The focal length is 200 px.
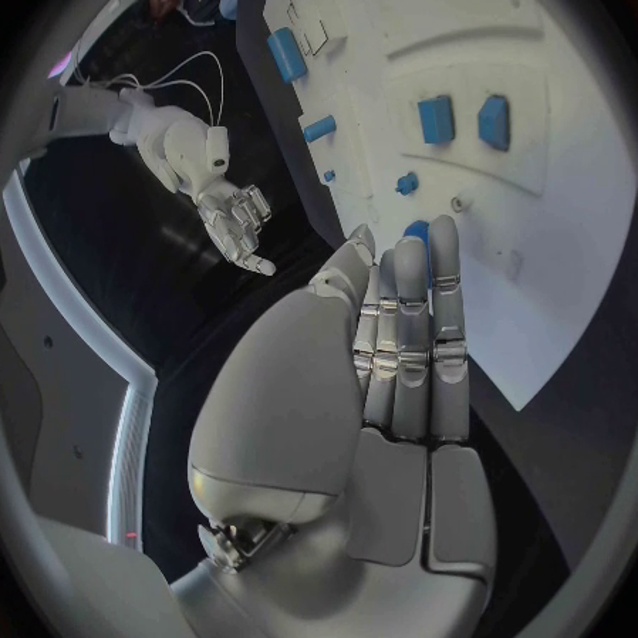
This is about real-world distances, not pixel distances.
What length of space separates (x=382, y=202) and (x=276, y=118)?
16.82 inches

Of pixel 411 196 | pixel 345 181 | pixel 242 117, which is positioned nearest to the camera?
pixel 411 196

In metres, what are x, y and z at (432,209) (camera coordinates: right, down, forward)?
(0.111, -0.085, 0.158)

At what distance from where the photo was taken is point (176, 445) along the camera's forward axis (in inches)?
27.78

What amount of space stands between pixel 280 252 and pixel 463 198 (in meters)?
1.135

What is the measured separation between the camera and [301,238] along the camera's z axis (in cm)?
113.5

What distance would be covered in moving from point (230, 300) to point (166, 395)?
0.642 metres

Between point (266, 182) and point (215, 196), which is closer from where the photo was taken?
point (215, 196)

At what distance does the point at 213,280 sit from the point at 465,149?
1.375 metres

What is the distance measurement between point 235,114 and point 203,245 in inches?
25.76

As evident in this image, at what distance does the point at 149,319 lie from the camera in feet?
3.638

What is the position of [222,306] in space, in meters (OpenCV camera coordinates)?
(-0.619, -0.064, 1.156)

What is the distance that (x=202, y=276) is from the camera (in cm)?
115.3

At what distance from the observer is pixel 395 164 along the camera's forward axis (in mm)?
169

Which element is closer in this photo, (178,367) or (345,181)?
(345,181)

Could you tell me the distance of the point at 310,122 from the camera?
0.843ft

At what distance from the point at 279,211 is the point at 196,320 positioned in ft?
2.817

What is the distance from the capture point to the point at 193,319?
124.8 centimetres

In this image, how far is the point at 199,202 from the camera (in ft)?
0.842

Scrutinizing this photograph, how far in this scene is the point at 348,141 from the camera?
0.203 m

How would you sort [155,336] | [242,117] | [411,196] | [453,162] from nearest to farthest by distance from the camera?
[453,162]
[411,196]
[242,117]
[155,336]

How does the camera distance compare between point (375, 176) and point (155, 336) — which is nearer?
point (375, 176)

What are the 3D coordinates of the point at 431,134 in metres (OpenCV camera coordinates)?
(0.075, -0.099, 0.093)
